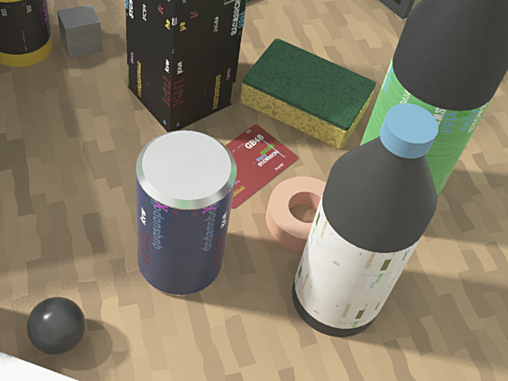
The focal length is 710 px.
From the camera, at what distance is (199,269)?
512mm

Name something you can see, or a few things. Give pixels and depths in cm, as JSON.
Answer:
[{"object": "sponge", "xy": [307, 92], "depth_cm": 64.5}, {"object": "can", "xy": [182, 210], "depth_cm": 44.8}]

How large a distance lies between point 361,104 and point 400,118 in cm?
25.0

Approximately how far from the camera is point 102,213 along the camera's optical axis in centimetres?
57.7

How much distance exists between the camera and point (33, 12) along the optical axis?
627 millimetres

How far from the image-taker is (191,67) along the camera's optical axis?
58.7cm

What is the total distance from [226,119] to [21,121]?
7.18 inches

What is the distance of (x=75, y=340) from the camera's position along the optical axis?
0.484 m

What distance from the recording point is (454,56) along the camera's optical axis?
451mm

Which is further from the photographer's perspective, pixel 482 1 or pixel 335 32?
pixel 335 32

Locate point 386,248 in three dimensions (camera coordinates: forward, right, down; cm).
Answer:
(43.6, 8.1, 3.5)

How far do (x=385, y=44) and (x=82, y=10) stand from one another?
0.312 m

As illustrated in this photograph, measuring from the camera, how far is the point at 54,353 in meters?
0.483

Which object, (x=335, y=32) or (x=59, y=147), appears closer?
(x=59, y=147)

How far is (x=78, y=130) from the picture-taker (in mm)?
627

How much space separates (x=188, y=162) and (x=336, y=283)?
0.129 metres

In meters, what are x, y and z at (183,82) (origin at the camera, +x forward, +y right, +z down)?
(0.595, -0.059, -0.090)

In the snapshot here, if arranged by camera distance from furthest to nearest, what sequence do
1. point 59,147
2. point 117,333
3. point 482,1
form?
1. point 59,147
2. point 117,333
3. point 482,1
